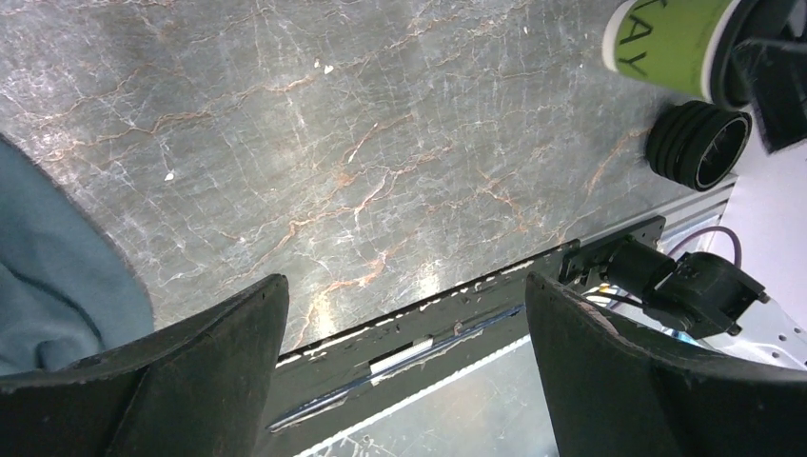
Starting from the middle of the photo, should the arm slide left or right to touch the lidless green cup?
right
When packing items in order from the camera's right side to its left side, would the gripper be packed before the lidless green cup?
no
